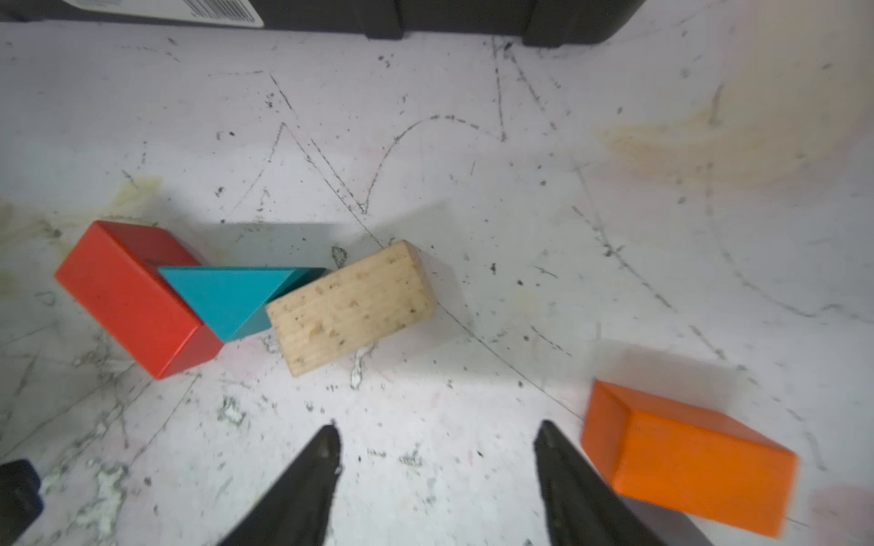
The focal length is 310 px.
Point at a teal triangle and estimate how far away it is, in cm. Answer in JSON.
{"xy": [229, 294], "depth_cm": 11.9}
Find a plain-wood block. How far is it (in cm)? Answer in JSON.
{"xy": [371, 298], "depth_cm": 11.6}
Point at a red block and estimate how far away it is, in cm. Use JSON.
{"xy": [110, 275], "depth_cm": 12.1}
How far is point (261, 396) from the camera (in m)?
0.149
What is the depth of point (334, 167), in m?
0.147
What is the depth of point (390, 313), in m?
0.116
